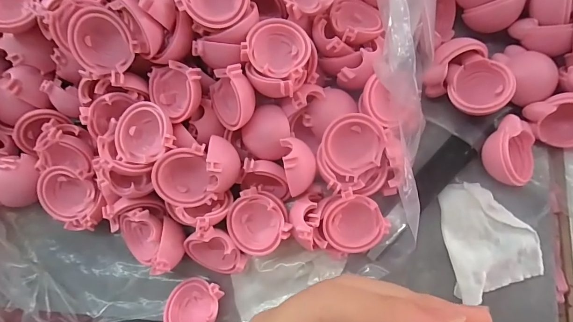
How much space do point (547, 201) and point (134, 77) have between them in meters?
0.225

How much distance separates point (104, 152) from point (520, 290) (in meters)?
0.217

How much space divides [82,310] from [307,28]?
197mm

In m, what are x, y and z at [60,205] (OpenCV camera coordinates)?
(-0.123, 0.024, 0.191)

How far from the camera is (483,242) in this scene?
177mm

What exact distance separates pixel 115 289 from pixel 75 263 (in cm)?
2.8

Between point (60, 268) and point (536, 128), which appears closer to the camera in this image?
point (536, 128)

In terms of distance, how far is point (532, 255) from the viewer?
178 mm

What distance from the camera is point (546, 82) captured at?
17.7 centimetres

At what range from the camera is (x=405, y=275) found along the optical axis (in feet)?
0.608

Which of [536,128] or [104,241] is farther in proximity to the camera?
[104,241]

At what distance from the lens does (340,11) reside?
18.9 cm

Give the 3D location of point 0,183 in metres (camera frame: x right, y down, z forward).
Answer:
(-0.150, 0.012, 0.184)

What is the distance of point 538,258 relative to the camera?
17.8 centimetres

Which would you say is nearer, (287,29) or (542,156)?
(287,29)

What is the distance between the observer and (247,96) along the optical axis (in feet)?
0.535

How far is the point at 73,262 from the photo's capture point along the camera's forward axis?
7.95 inches

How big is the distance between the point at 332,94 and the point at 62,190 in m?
0.156

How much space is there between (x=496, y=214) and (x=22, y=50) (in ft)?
0.862

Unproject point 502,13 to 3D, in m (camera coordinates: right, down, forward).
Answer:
(0.112, -0.076, 0.181)

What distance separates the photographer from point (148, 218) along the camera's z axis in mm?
176
